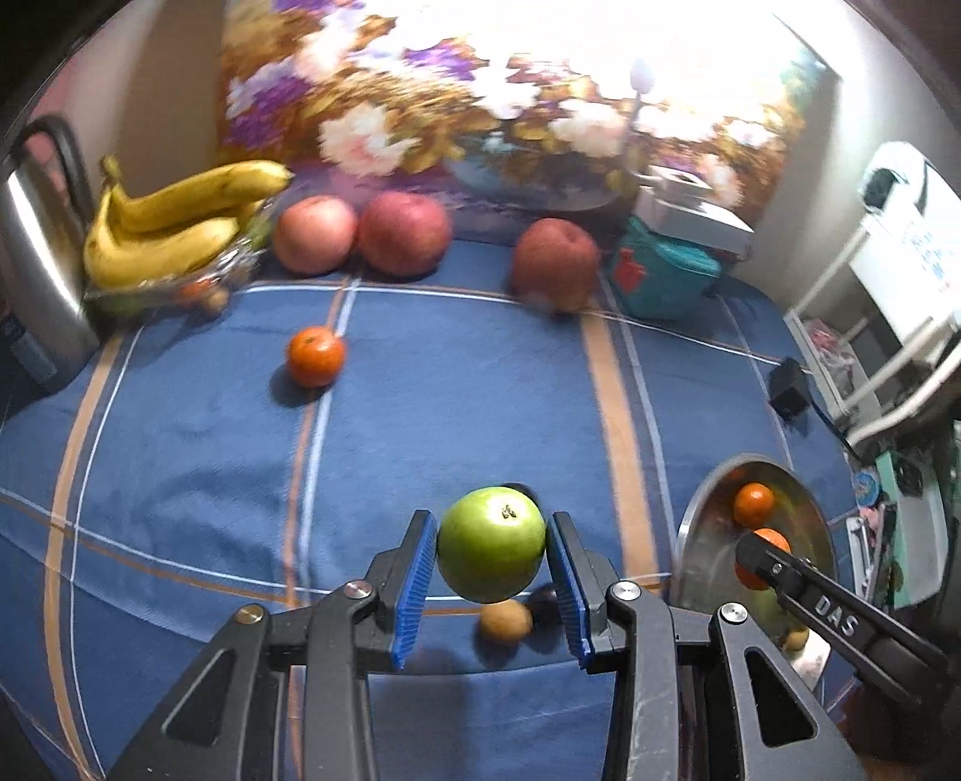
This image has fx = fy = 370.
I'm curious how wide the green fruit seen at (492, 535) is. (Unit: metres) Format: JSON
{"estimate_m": 0.036}
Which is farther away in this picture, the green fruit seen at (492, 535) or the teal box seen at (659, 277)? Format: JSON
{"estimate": "teal box"}
